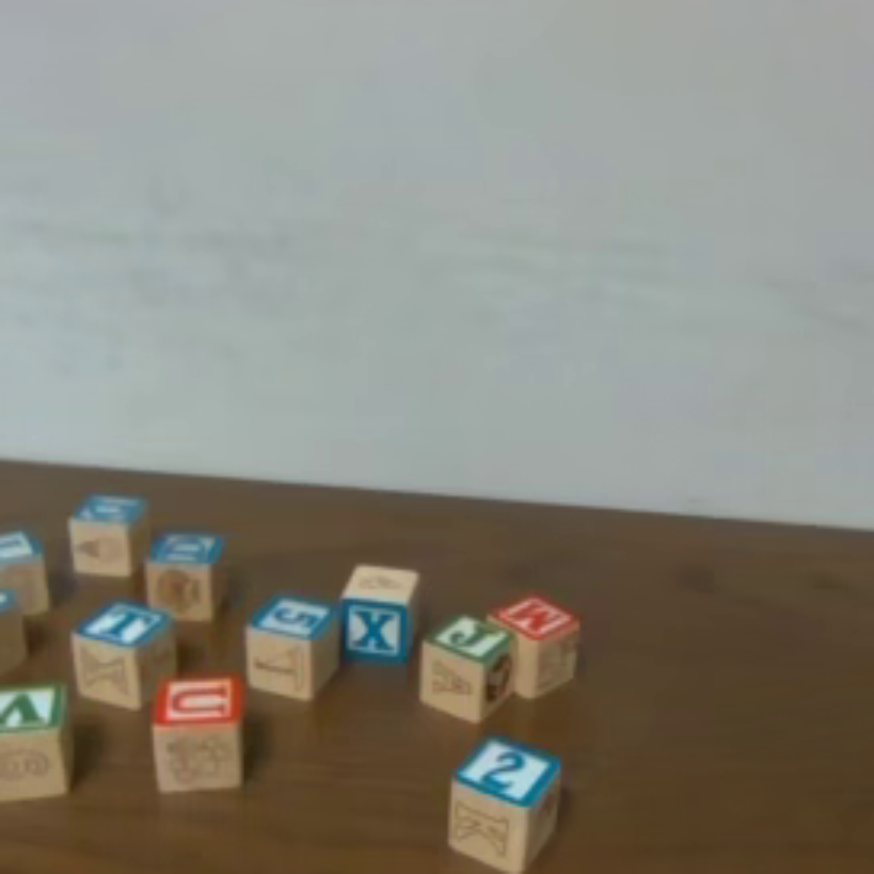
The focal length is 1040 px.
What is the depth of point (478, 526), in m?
0.60
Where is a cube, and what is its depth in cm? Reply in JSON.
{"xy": [504, 785], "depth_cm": 35.2}
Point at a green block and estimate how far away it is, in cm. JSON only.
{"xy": [14, 709], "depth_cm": 36.9}
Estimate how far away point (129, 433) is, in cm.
62.9
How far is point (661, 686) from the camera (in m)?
0.47
